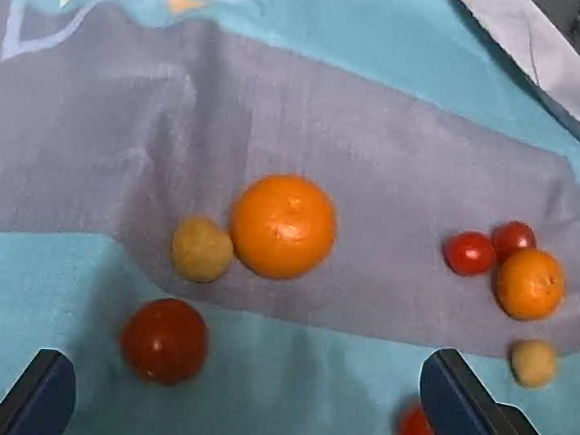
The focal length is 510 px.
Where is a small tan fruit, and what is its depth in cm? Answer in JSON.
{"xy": [202, 249], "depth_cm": 20.6}
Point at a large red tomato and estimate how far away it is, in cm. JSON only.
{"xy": [165, 341], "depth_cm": 17.3}
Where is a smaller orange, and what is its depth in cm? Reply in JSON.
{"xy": [527, 283], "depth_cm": 25.4}
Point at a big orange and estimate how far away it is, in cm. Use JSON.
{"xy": [284, 226], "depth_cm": 20.9}
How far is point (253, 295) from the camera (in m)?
0.226
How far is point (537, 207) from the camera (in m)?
0.319
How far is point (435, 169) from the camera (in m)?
0.310
